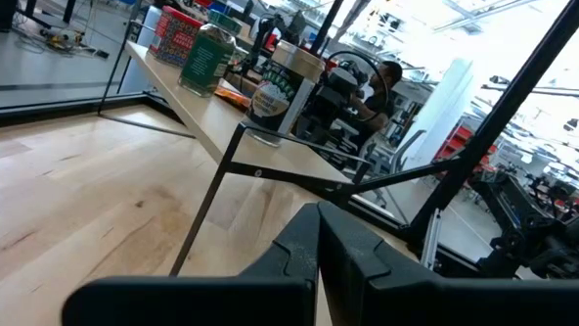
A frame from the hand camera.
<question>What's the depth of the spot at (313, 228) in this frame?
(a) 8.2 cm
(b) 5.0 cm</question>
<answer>(a) 8.2 cm</answer>
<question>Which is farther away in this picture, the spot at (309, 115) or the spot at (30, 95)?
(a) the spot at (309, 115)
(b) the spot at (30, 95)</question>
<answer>(b) the spot at (30, 95)</answer>
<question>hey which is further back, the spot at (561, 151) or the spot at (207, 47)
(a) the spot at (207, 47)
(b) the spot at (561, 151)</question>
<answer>(b) the spot at (561, 151)</answer>
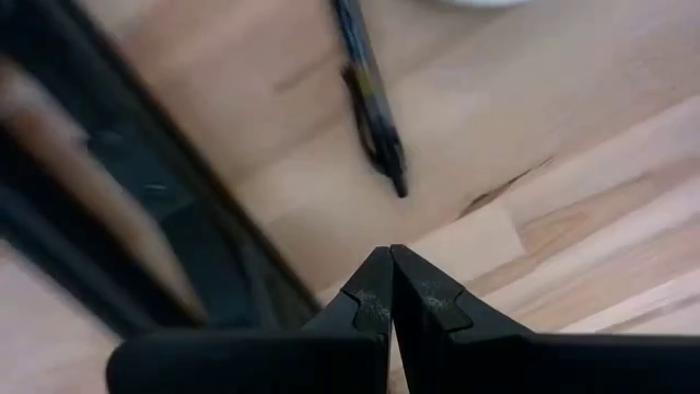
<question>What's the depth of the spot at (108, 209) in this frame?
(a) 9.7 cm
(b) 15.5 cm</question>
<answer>(b) 15.5 cm</answer>
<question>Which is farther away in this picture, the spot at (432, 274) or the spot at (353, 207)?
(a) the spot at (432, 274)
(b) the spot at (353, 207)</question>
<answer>(b) the spot at (353, 207)</answer>
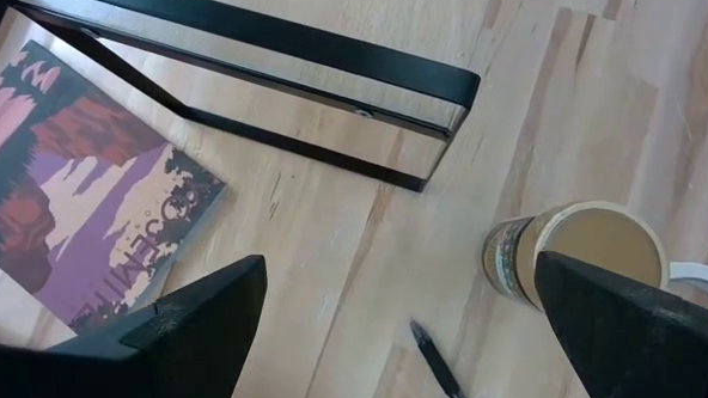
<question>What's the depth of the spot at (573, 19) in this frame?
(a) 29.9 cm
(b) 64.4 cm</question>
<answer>(a) 29.9 cm</answer>
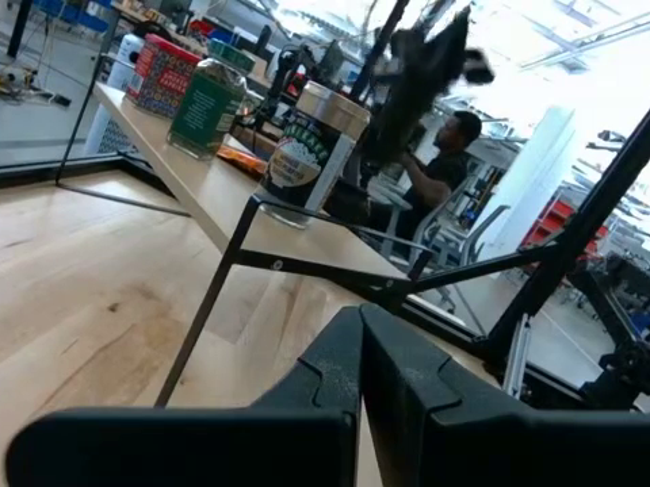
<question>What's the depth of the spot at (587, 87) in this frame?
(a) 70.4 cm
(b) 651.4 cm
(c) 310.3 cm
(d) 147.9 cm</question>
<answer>(c) 310.3 cm</answer>
